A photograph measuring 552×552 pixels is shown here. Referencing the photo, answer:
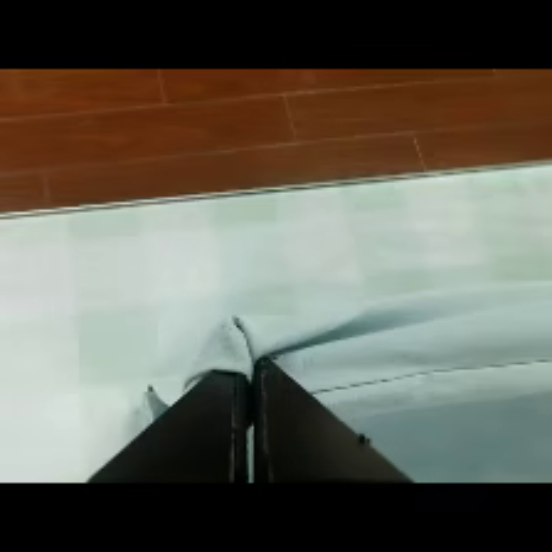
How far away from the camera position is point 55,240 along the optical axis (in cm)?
32.1

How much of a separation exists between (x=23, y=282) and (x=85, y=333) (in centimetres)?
4.4

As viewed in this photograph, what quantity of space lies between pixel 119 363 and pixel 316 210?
0.470ft

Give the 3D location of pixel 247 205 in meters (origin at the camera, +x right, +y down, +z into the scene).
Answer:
(-0.005, -0.046, 0.344)

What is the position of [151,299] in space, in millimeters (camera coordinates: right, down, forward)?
(-57, 7, 318)

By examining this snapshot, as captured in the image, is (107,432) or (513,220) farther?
(513,220)

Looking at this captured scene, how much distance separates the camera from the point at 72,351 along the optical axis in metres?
0.302

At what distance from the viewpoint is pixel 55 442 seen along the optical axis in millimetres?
286

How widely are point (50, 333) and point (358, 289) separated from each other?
6.62 inches

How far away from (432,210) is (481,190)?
0.124ft

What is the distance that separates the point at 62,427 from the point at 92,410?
0.052 ft

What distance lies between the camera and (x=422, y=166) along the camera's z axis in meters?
0.378

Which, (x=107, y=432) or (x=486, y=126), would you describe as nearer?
(x=107, y=432)

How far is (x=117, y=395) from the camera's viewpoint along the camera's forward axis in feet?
0.975

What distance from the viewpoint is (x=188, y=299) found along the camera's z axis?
0.321 m

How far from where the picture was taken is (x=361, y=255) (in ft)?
1.130

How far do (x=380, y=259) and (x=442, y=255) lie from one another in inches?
1.52

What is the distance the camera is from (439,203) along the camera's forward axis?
14.30 inches

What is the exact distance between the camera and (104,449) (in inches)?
11.29

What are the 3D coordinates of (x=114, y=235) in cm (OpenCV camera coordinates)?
(-7.9, -2.8, 32.7)
